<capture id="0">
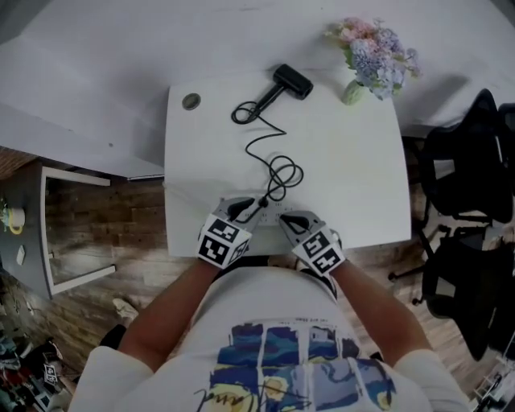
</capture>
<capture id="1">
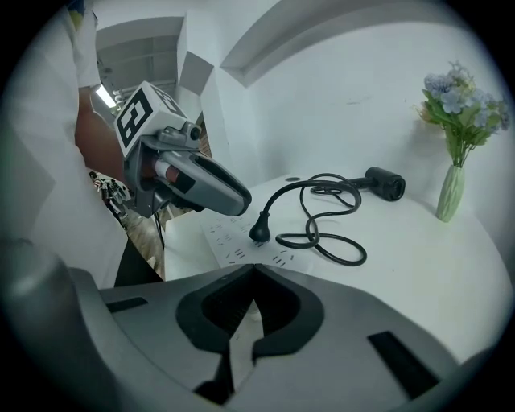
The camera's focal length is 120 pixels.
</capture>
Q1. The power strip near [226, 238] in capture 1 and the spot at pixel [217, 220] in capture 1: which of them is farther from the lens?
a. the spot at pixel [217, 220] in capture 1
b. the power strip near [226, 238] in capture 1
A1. a

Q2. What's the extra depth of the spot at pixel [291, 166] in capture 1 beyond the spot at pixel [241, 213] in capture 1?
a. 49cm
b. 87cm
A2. a

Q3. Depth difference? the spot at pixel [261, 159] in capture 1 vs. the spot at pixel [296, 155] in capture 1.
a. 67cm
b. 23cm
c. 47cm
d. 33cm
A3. b

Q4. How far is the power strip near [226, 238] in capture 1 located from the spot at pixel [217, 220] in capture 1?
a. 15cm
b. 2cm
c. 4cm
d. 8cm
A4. d

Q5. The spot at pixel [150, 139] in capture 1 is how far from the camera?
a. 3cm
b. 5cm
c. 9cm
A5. c

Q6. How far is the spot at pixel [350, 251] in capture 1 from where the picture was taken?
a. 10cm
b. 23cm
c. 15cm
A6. c

